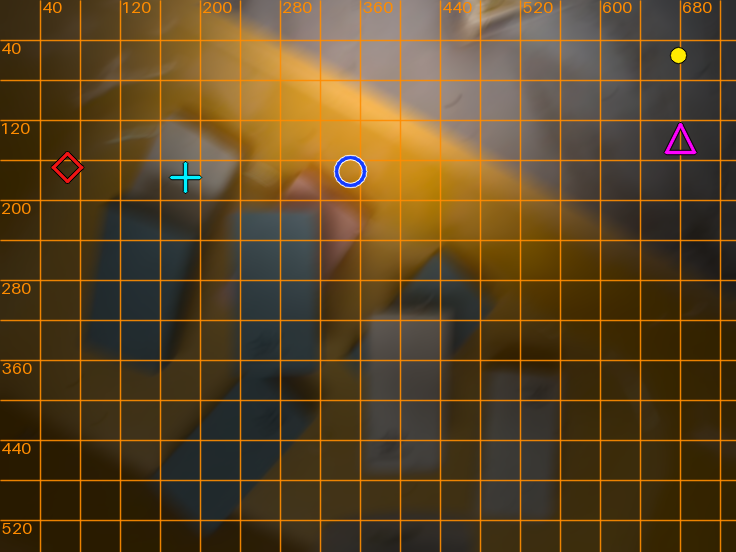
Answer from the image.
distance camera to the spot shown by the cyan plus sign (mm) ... 167
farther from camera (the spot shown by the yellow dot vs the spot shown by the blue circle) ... spot shown by the yellow dot
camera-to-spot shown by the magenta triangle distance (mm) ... 190
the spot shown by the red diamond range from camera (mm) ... 173
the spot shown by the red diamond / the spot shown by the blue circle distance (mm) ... 88
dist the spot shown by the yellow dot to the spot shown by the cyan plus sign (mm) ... 172
